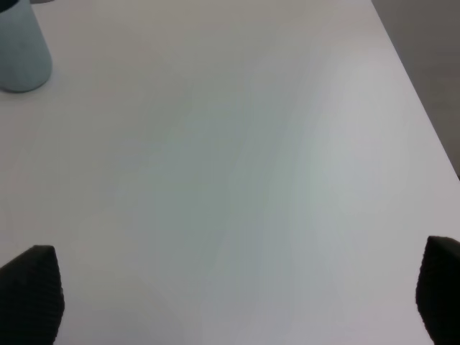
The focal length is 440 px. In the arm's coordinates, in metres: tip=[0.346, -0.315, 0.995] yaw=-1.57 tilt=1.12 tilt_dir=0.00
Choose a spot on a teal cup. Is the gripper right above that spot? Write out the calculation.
Teal cup: pixel (22, 50)
Where the gripper would land: below the picture
Gap right in the picture ~ -0.205 m
Gap up in the picture ~ 0.341 m
Picture right, in the arm's axes = (cos(yaw), sin(yaw)) = (cos(-1.57), sin(-1.57)) = (0.001, -1.000)
Picture up, in the arm's axes = (-sin(yaw), cos(yaw)) = (1.000, 0.001)
Move = gap right * picture right + gap up * picture up = -0.205 * (0.001, -1.000) + 0.341 * (1.000, 0.001) = (0.341, 0.205) m
Goal = tip + move = (0.346, -0.315) + (0.341, 0.205) = (0.687, -0.110) m
Distance to move = sqrt(0.341**2 + 0.205**2) = 0.398 m
Lined up (within 0.02 m)? 0.398 >= 0.02, so no
